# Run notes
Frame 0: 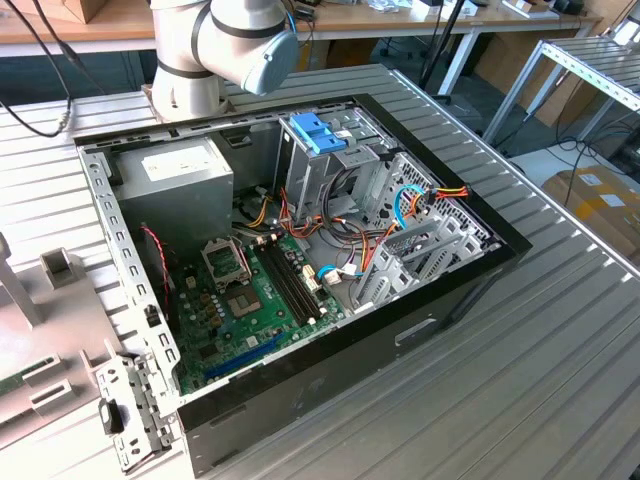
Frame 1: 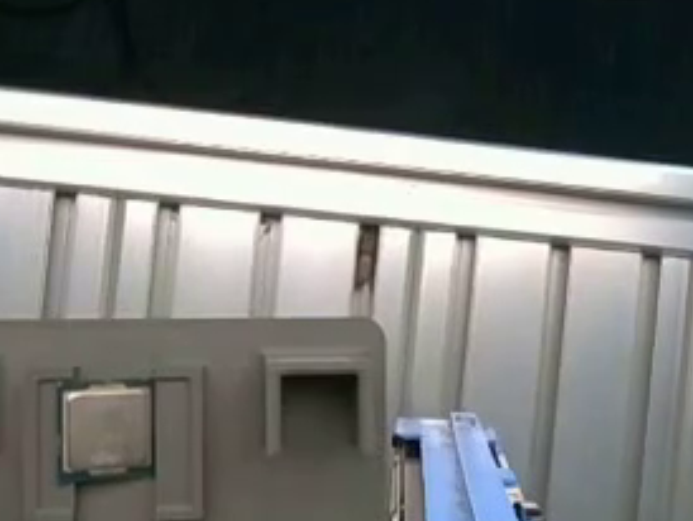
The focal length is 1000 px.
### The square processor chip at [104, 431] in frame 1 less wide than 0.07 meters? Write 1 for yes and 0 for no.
1

